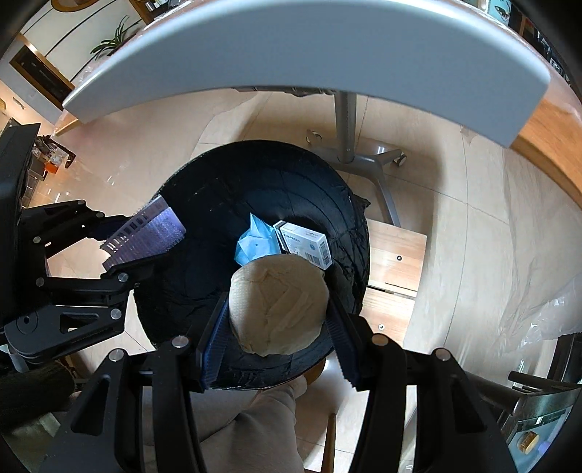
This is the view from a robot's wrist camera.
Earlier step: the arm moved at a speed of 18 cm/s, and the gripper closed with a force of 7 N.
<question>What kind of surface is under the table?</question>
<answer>a light-coloured tiled floor</answer>
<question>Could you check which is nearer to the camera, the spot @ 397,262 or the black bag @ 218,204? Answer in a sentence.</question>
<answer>Measured from the camera, the closer of the spot @ 397,262 and the black bag @ 218,204 is the black bag.</answer>
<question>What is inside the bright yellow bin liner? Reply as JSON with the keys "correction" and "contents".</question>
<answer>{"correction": "the liner is black, not yellow", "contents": ["a crumpled light blue item", "a small white box"]}</answer>
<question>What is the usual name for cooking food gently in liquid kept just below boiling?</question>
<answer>simmering</answer>
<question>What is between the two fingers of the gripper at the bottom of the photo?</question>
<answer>a crumpled beige ball</answer>
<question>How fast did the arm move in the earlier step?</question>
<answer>The arm moved at 18 cm/s.</answer>
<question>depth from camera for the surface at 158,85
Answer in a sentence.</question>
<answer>From the look of it, the surface at 158,85 is 0.075 m from the camera.</answer>
